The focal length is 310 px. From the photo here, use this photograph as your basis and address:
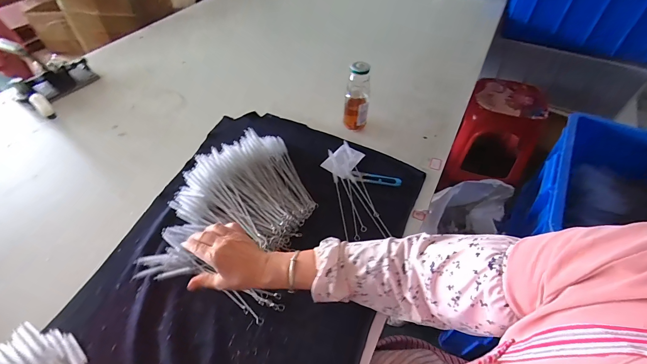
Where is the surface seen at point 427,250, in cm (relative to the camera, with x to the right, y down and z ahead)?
(12.6, 8.3, 37.6)

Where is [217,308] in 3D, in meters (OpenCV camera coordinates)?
(-0.163, 0.195, 0.478)

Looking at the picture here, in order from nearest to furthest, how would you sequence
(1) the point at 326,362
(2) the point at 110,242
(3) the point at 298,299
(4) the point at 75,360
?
(4) the point at 75,360
(1) the point at 326,362
(3) the point at 298,299
(2) the point at 110,242

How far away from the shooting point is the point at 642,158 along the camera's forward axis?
637 mm

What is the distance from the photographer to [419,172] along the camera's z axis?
0.665 meters

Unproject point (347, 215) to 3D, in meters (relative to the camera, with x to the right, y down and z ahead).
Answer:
(0.047, 0.065, 0.606)

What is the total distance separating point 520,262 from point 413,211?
0.337 meters

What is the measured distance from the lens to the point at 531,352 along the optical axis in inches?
9.15

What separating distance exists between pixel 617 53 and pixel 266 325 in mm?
1488

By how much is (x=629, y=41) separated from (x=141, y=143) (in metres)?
1.606

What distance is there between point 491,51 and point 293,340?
1198 mm

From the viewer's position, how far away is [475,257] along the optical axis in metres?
0.313

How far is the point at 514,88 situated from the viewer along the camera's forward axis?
1.250 m

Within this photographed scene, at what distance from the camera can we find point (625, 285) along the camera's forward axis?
0.653ft

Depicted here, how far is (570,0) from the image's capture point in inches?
40.45

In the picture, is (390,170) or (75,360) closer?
(75,360)

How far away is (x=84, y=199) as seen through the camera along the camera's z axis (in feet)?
2.129

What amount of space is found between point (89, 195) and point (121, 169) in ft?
0.270

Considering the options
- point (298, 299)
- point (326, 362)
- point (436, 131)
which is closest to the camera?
point (326, 362)

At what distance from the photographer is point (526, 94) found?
1219 millimetres

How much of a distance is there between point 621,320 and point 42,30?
2.256 m

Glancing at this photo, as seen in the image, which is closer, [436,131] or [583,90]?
[436,131]
